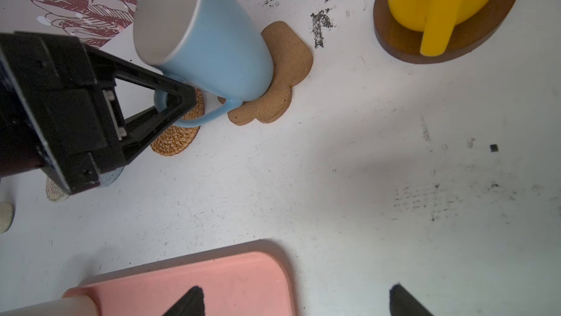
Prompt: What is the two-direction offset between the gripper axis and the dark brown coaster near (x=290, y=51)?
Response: Left 0.9 centimeters / up 10.1 centimeters.

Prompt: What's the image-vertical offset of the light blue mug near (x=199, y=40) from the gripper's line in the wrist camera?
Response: Up 10.3 centimeters.

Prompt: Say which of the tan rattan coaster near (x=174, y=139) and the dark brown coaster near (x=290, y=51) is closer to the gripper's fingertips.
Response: The dark brown coaster.

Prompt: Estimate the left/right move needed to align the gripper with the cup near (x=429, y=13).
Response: Right 7.8 centimeters.

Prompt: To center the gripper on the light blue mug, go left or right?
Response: Left.

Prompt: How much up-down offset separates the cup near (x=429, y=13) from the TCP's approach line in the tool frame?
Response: Up 11.4 centimeters.

